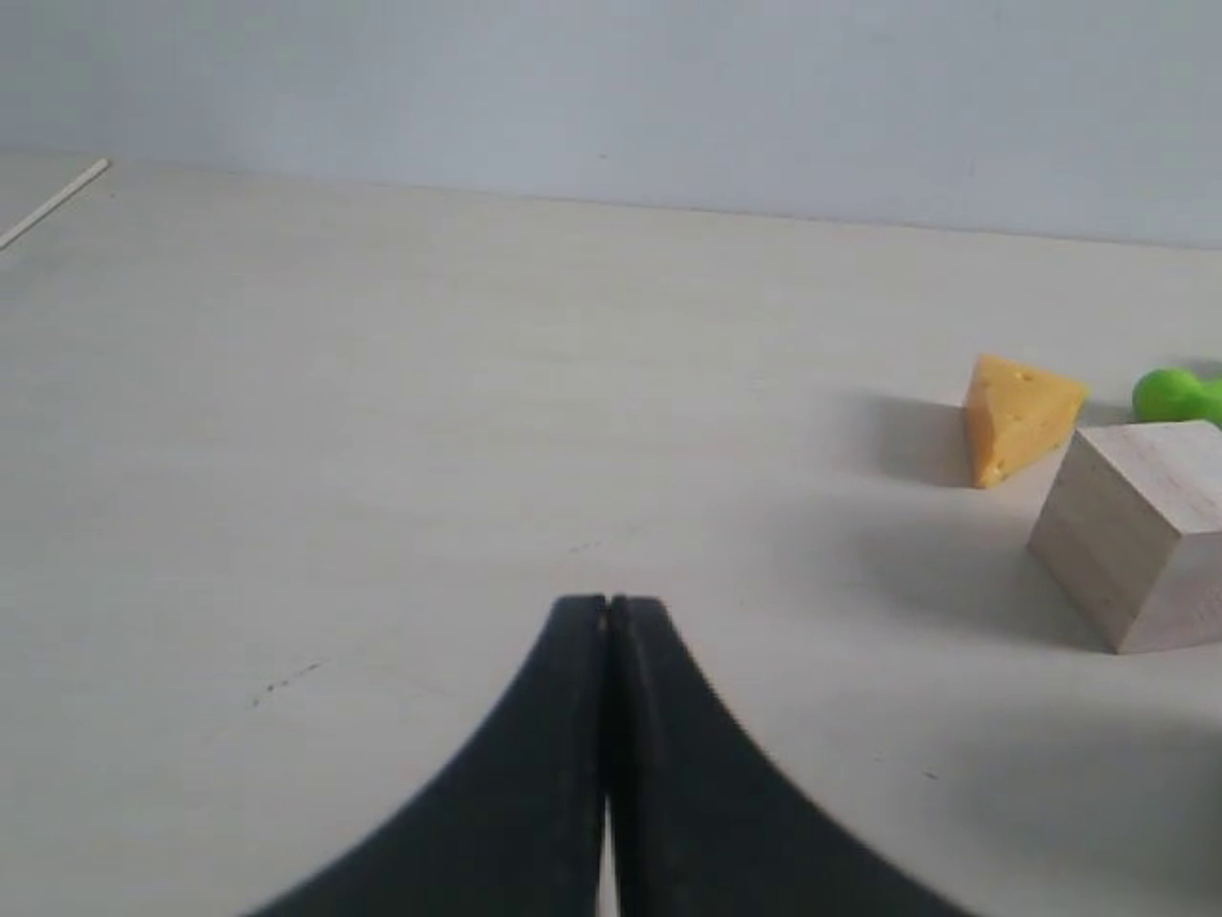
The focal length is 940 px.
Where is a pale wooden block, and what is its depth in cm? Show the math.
Position in the image: (1142, 532)
Edges: (1125, 425), (1125, 652)
Span in the image = 652 − 425 = 227 px
Actual span ≈ 8.4 cm
Distance = focal length × actual span ÷ span in the image = 940 × 8.4 ÷ 227 = 34.8 cm
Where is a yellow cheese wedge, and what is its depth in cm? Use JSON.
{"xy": [1018, 417], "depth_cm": 41.4}
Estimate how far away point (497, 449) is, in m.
0.427
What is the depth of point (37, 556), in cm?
35.5
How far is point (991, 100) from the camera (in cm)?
62.5
